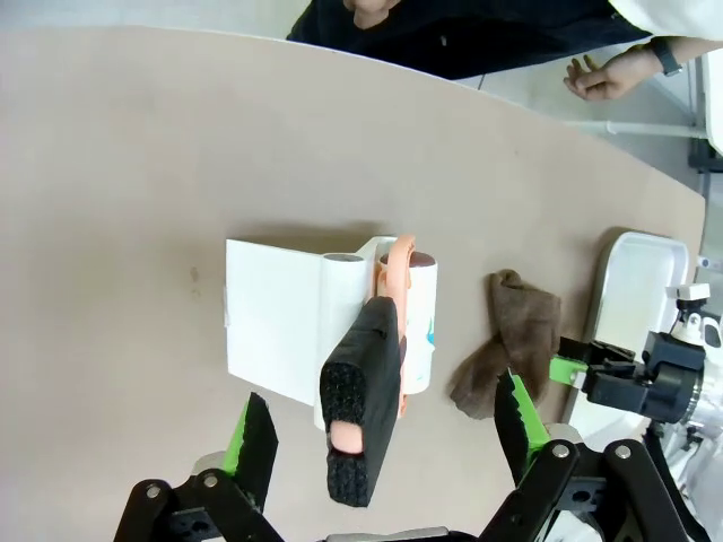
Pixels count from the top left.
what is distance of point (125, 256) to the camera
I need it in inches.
9.5 inches
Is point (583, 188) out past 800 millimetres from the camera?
No
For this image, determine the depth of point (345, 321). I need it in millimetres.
224 millimetres
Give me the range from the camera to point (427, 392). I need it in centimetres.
39.7 centimetres
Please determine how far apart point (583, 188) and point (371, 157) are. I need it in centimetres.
28.2 centimetres
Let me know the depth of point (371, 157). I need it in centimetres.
30.3 centimetres
